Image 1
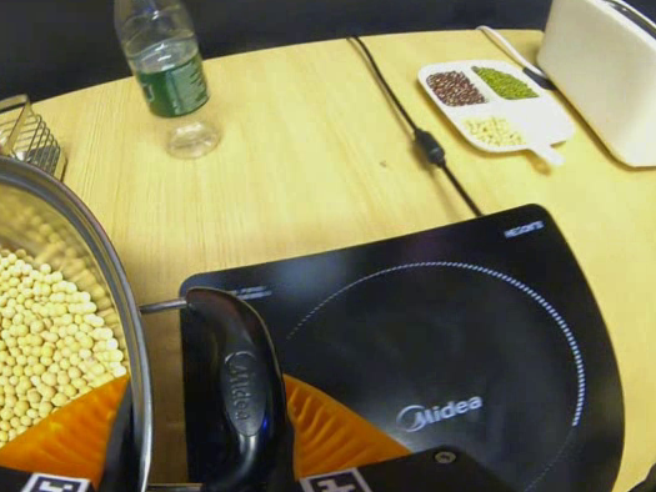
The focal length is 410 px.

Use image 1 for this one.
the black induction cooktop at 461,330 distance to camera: 7.3 in
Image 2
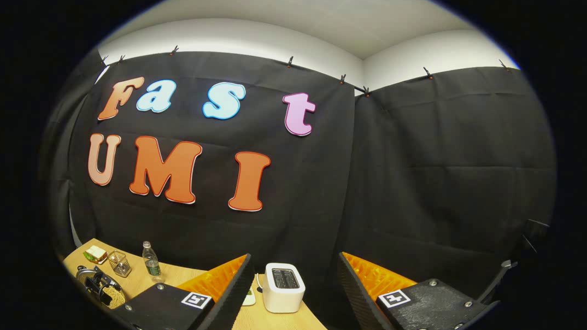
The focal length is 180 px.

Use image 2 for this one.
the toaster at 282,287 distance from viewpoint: 15.3 in
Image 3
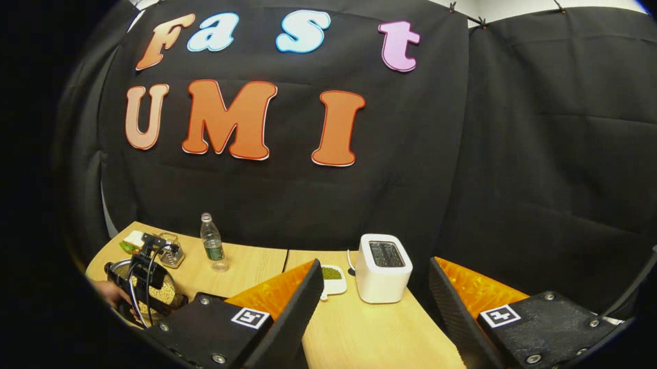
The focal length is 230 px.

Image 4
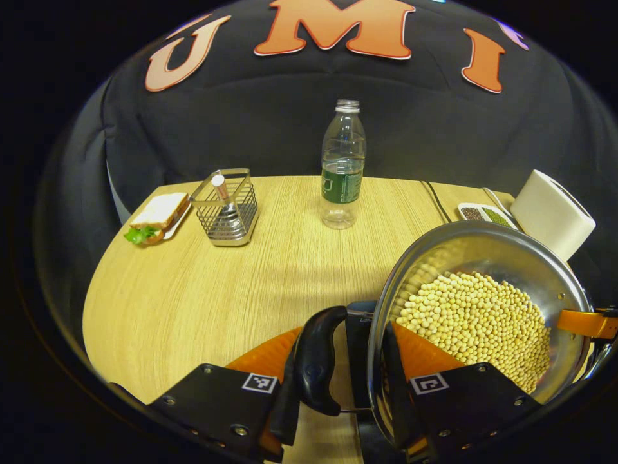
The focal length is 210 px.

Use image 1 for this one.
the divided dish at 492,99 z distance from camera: 14.2 in
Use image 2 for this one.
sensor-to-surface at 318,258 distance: 27.1 in
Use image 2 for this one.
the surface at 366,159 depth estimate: 27.9 in
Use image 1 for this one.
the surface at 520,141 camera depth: 13.1 in
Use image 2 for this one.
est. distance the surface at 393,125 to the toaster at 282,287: 30.8 in
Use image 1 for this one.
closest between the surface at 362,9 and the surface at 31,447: The surface at 31,447
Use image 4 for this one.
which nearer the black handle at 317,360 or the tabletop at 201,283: The black handle
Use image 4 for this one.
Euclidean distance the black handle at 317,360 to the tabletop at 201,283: 9.5 in
